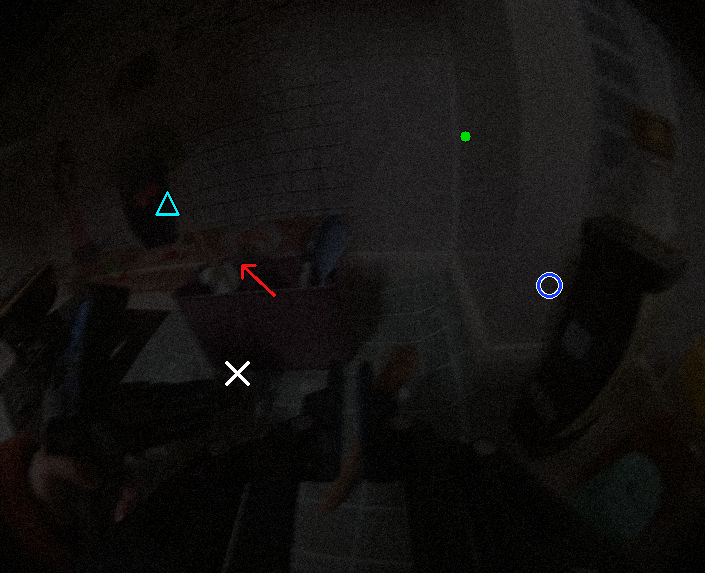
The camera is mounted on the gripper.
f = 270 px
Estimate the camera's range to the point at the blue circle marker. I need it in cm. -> 17.6
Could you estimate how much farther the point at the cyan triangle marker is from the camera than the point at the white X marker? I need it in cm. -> 9.9
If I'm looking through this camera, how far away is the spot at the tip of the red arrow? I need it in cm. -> 30.4
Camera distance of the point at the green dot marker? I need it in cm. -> 25.2
